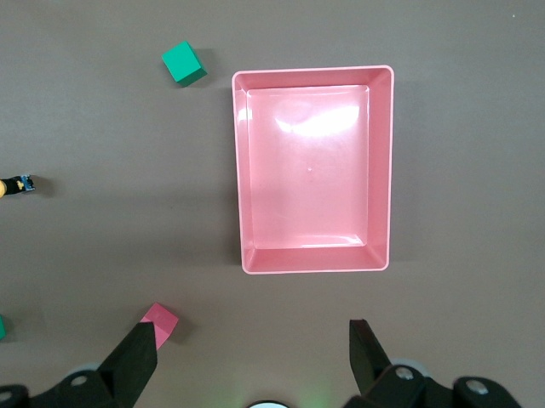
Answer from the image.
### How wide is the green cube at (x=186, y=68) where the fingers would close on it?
5.1 cm

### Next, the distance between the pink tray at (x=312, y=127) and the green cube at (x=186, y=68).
23.4 cm

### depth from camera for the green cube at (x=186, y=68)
52.8 cm

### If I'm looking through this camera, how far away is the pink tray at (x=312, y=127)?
58.7 cm

